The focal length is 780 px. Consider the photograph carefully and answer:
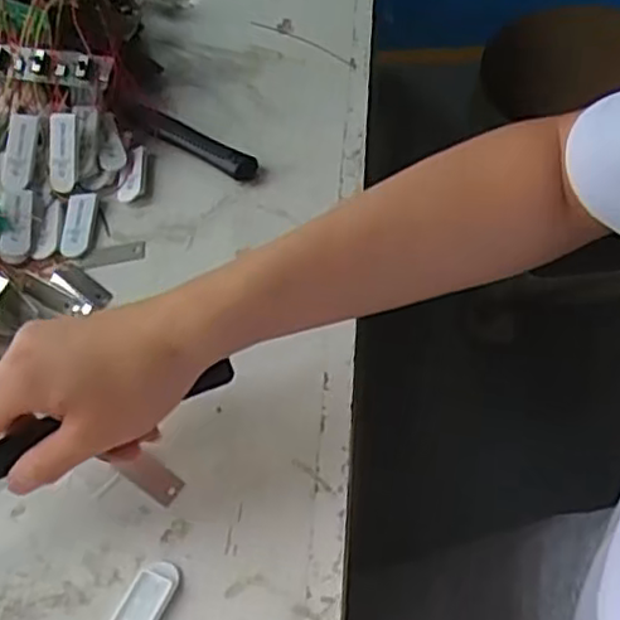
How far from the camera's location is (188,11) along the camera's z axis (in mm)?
741

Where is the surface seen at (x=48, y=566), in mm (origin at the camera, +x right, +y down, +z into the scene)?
(-136, 132, 421)

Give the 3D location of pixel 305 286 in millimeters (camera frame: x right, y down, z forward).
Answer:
(-2, -12, 388)

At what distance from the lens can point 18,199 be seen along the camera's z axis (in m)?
0.565

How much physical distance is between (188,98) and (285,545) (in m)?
0.390

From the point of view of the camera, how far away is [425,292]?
1.400 feet

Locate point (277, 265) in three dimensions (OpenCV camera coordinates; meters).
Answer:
(-0.016, -0.022, 0.380)

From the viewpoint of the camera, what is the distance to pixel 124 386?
36.6 cm

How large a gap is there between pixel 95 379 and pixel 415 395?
18.64 inches

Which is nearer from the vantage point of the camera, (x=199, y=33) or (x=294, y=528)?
(x=294, y=528)

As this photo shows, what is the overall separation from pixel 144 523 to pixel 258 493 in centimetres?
6.2

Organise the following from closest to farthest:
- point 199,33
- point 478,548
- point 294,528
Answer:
point 294,528
point 478,548
point 199,33

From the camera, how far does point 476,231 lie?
40.7 cm

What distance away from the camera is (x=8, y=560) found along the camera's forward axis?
426 mm

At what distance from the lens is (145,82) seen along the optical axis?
650 mm

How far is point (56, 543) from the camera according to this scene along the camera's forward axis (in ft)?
1.404

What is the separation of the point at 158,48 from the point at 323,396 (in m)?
0.416

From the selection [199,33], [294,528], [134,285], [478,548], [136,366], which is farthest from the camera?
[199,33]

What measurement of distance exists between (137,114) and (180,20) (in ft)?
0.549

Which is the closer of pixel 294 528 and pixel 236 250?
pixel 294 528

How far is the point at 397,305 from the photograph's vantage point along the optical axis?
1.400ft

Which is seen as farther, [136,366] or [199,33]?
[199,33]

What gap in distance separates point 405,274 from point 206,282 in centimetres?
10.6
